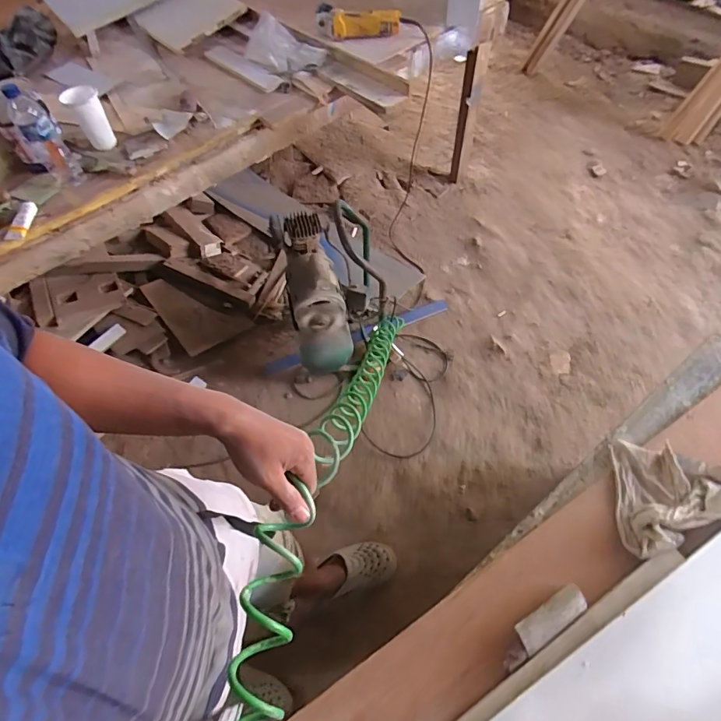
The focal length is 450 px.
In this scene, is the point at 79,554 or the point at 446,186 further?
the point at 446,186

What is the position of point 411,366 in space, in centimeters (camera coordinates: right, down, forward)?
(19.3, 2.2, 168.8)

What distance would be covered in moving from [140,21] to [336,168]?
879 mm

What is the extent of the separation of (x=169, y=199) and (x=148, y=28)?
2.270ft

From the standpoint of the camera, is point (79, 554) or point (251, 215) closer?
point (79, 554)

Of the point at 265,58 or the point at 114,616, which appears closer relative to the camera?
the point at 114,616

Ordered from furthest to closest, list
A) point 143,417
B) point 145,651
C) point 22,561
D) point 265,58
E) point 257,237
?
point 257,237, point 265,58, point 143,417, point 145,651, point 22,561

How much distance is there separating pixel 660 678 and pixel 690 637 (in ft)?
0.228

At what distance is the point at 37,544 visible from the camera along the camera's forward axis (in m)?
0.257

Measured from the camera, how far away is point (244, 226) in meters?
2.042

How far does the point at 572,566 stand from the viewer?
637 millimetres

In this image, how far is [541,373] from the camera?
1652 mm

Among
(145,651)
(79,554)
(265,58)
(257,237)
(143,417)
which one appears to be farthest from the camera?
(257,237)

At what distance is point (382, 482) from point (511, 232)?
129.6 centimetres

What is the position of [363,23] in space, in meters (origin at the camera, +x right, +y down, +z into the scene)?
(0.008, -0.999, 1.324)

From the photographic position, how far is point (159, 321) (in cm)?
170.1

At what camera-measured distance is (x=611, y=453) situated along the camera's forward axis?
73.5 centimetres

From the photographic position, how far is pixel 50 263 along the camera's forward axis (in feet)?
3.499

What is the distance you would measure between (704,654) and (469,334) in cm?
131.8

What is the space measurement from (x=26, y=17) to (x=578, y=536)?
78.32 inches

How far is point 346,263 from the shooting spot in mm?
1588

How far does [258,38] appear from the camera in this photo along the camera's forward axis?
1374 mm

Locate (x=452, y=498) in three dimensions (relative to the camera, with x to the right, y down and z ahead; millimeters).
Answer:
(297, 444, 1435)
